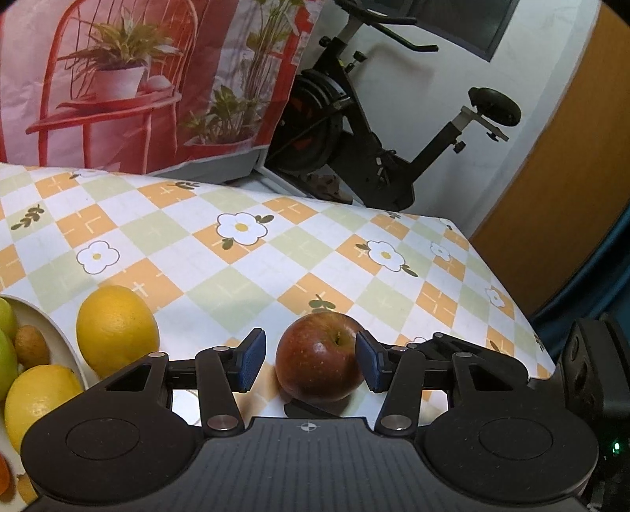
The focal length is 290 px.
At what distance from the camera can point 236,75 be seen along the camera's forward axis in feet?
2.63

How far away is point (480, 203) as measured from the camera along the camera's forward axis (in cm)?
117.6

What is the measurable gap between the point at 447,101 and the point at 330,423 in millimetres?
1392

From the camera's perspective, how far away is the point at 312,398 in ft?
0.55

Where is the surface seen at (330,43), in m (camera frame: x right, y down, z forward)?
(0.088, -0.907, 0.951)

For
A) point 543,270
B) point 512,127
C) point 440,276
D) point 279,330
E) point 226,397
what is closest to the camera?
point 226,397

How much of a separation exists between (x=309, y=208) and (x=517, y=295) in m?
0.71

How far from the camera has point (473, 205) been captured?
120.3 centimetres

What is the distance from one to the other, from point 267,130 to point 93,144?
28.92 inches

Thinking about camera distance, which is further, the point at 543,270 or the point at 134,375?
the point at 543,270

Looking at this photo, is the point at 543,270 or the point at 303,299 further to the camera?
the point at 543,270

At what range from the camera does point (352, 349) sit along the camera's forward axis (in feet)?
0.56

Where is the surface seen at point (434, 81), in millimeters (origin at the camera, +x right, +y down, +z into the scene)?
(560, -824, 1038)

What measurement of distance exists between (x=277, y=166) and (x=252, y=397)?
1.29 meters

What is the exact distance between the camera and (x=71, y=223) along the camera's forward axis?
22.9 centimetres

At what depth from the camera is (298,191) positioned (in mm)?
1267

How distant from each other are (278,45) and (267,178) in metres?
0.62

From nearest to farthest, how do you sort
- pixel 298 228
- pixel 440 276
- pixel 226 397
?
pixel 226 397, pixel 298 228, pixel 440 276

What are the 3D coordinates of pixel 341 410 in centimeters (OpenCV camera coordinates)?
(2.4, 10.8, 20.1)

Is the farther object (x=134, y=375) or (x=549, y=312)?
(x=549, y=312)

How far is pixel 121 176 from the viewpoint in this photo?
1.035 feet

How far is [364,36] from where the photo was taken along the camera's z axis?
1.09 meters

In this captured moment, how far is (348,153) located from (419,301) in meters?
0.99
